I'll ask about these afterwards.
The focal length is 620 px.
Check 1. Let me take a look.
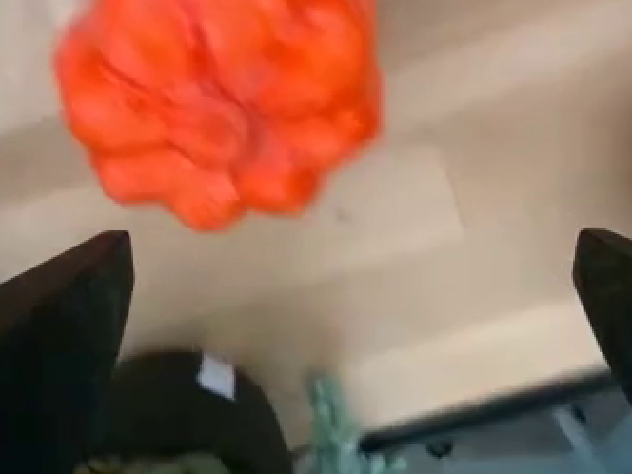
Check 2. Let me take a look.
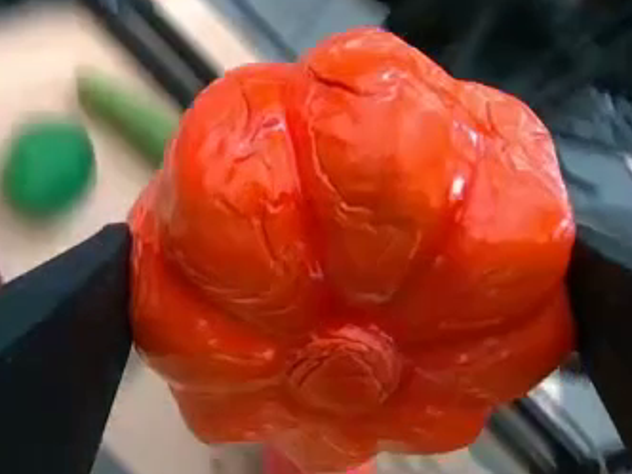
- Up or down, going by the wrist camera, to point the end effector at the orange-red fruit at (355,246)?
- It's up.
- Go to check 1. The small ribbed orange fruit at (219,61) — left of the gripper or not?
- yes
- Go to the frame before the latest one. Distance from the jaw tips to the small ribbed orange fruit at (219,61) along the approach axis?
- Close to 2.7 centimeters.
